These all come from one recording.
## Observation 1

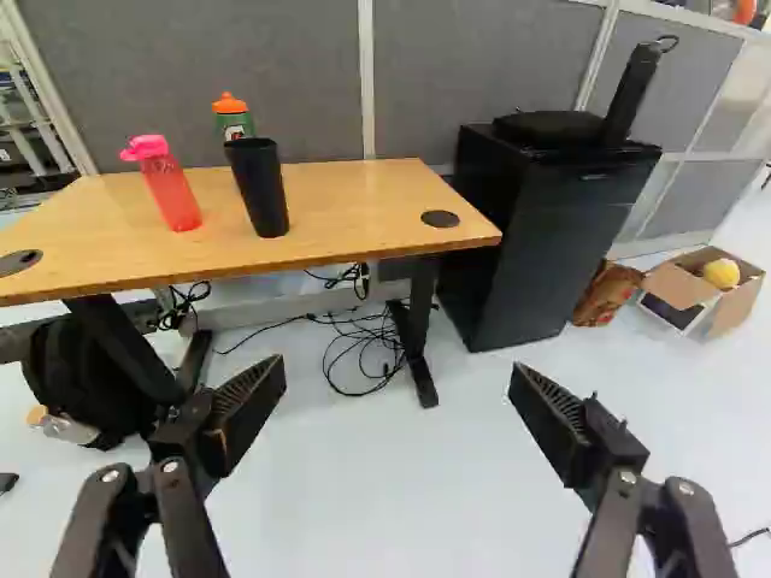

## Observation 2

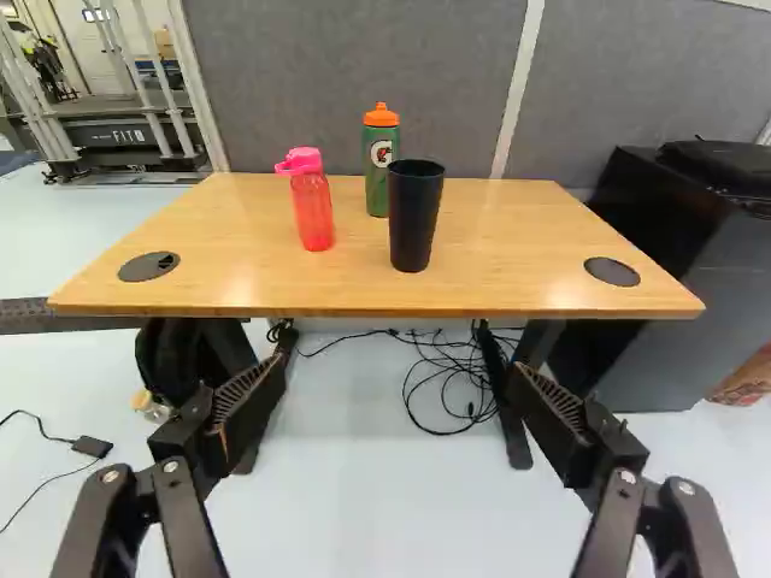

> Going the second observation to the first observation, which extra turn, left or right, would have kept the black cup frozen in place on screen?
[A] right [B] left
[B]
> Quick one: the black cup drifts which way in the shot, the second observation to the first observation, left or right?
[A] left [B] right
[A]
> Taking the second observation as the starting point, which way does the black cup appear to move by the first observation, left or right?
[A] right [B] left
[B]
